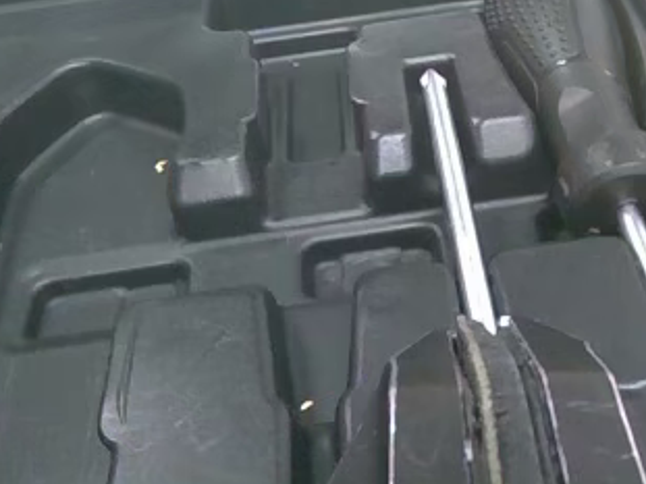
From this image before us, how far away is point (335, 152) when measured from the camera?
16.5 cm

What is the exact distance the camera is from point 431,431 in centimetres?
7.1

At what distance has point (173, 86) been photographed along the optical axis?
0.173 meters

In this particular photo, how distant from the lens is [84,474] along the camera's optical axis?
12.3 cm

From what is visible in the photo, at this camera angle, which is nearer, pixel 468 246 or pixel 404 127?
pixel 468 246

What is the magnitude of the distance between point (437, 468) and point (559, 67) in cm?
10.2

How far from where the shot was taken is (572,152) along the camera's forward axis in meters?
0.137

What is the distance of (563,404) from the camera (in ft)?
0.233

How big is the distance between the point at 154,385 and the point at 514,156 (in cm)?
7.3

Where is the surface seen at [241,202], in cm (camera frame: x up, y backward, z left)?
(0.7, -15.0, 1.4)

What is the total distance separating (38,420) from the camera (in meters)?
0.130

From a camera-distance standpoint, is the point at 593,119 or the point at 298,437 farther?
the point at 593,119

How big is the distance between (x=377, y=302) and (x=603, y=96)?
0.186 feet

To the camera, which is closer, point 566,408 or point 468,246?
point 566,408

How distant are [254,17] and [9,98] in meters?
0.057

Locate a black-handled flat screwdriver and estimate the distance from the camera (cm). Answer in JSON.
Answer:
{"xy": [570, 71], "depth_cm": 14.6}

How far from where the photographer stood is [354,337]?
0.121m

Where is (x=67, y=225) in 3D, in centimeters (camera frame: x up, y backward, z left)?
(0.3, -16.2, 4.7)
